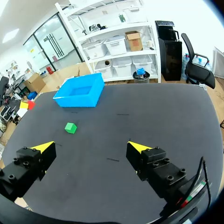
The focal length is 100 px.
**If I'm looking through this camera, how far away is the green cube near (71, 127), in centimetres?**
approx. 33.4 cm

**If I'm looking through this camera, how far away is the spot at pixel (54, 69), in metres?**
approx. 3.552 m

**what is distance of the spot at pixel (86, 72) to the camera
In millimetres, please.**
approx. 2397 mm

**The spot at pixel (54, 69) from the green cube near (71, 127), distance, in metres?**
approx. 4.443 m

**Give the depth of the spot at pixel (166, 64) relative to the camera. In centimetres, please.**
approx. 124.9 cm

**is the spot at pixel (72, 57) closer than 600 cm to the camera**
yes

